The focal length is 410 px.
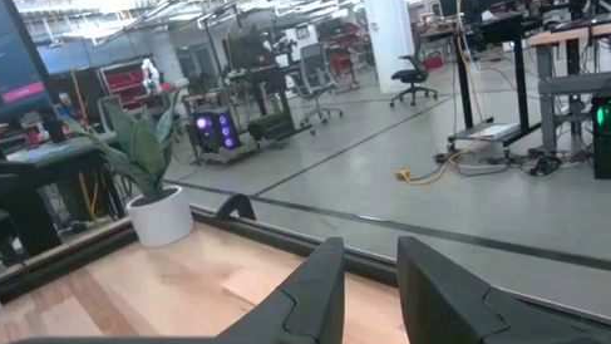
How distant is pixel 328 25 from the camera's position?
556.6 centimetres

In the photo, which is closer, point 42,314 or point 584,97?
point 42,314

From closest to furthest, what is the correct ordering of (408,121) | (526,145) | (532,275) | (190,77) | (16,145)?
(16,145) → (532,275) → (526,145) → (408,121) → (190,77)

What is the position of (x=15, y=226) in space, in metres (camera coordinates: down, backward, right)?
(0.128, -0.986, -0.677)

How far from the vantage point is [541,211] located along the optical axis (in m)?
2.08

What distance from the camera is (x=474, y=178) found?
8.909 ft

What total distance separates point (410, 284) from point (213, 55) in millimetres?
5500

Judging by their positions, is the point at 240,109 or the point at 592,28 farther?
the point at 240,109

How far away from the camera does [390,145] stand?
13.005 feet

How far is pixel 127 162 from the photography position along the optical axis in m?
0.67

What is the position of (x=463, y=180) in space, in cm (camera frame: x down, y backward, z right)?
(5.7, -274.2, 109.2)

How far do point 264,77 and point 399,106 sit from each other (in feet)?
6.19

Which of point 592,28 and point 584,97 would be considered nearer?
point 592,28

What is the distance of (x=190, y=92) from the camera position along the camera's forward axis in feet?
17.18

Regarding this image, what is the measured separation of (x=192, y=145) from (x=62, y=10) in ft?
6.56

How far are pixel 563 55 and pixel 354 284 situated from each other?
9.356 feet

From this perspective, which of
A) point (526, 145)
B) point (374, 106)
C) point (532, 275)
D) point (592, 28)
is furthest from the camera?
point (374, 106)

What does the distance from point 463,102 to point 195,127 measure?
3.17 metres

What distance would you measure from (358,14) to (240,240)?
5654 millimetres

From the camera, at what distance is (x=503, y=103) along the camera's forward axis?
3790mm

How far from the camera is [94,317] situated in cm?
52.0

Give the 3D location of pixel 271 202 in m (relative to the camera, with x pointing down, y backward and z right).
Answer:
(0.246, -3.264, -0.265)

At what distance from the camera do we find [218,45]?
17.369ft
